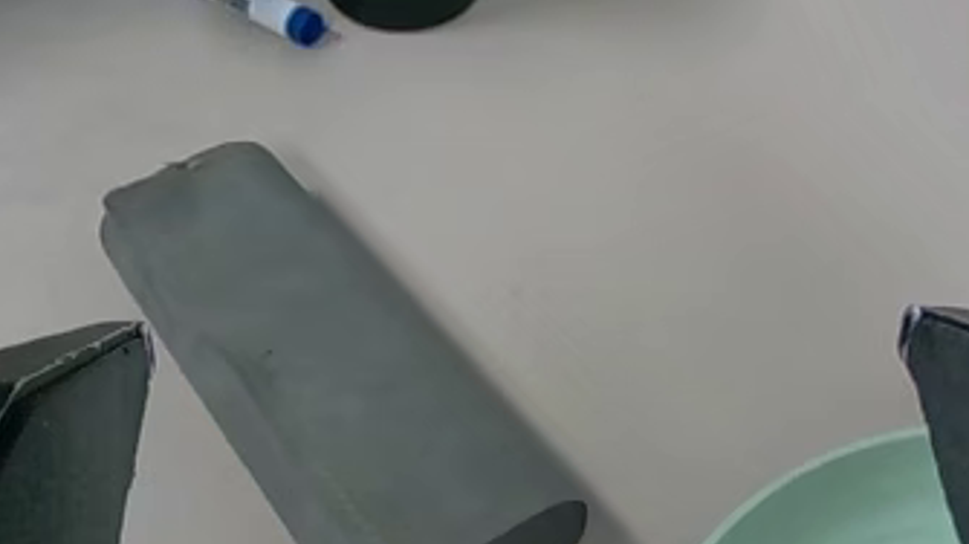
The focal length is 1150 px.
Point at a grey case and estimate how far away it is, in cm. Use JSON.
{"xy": [415, 487], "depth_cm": 25.1}
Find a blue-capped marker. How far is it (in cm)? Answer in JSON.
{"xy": [279, 15], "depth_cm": 39.2}
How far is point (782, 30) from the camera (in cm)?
39.2
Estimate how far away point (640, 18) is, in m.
0.401
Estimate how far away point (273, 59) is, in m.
0.394
